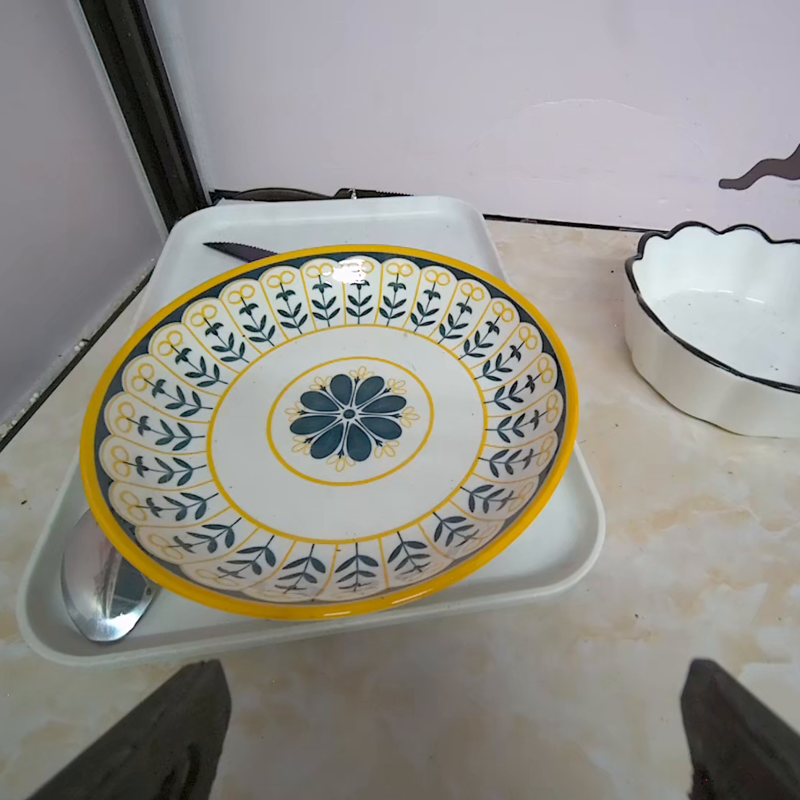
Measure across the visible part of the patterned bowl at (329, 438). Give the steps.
Real span ≈ 18.9 cm
Opposite edges: (82, 467), (576, 397)
Span in pixels = sqrt((576 - 82)^2 + (467 - 397)^2) = 499 px
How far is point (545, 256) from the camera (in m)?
0.352
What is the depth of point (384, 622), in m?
0.172
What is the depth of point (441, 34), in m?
0.356
